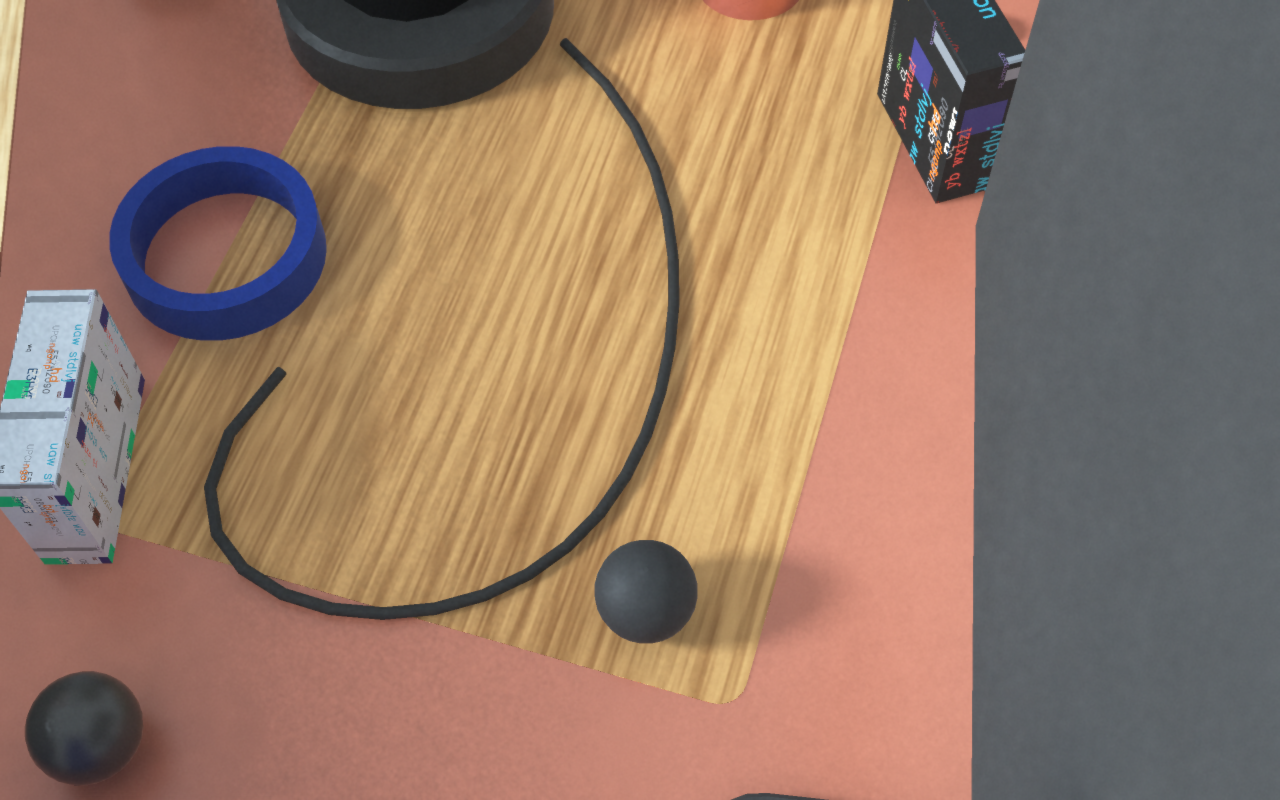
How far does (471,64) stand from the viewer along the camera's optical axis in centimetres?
76.3

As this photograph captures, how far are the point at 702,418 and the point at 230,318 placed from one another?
0.216m

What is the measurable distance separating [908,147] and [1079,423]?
422 mm

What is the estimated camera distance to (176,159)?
737 mm

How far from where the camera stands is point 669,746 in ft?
2.010

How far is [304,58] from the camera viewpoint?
78.2cm

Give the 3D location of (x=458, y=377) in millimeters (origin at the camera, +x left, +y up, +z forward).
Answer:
(82, 10, 701)

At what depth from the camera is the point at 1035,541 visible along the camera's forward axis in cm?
40.1

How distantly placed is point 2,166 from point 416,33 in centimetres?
133.6

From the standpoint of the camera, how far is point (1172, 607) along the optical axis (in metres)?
0.271

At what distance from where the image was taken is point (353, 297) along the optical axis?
2.377ft

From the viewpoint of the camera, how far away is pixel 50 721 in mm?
577

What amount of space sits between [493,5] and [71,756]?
405mm

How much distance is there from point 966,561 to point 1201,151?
1.281ft

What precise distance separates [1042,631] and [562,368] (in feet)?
1.167

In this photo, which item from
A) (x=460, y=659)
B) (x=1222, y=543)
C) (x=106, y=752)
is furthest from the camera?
(x=460, y=659)

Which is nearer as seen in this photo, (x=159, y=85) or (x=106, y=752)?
(x=106, y=752)

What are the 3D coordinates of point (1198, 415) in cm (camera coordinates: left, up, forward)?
(-9.5, -0.3, 26.6)

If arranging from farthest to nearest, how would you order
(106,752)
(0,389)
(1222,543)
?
(0,389) > (106,752) > (1222,543)

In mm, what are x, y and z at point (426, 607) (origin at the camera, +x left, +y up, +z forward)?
(87, -85, 638)

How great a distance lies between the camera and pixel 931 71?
708mm

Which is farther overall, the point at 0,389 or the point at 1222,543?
the point at 0,389
